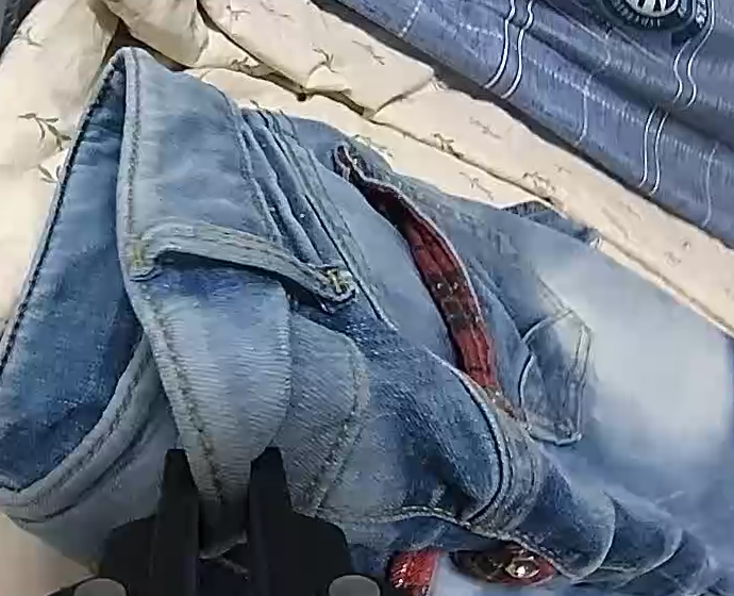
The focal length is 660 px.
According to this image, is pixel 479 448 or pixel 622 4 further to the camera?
pixel 622 4

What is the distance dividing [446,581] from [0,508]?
0.129m

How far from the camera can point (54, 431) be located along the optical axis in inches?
5.83

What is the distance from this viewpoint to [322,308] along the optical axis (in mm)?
136

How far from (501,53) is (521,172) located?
0.090 meters

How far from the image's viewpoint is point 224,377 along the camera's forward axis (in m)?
0.107

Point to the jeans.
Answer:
[428, 335]

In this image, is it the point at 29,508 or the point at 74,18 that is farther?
the point at 74,18

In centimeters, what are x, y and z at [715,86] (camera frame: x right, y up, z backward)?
(32.0, 18.0, -50.1)

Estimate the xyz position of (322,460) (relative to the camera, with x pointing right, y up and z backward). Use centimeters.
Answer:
(-0.8, -3.1, -12.1)

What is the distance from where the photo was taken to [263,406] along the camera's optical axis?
0.357 ft

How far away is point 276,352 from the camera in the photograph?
0.371ft

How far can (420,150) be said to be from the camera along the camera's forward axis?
403 mm

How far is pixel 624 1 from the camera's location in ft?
1.494

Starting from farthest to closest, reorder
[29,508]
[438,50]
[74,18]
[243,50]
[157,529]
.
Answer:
[438,50]
[243,50]
[74,18]
[29,508]
[157,529]

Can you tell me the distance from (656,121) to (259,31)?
13.64 inches

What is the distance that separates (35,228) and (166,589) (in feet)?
0.566

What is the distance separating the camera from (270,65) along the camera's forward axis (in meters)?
0.367
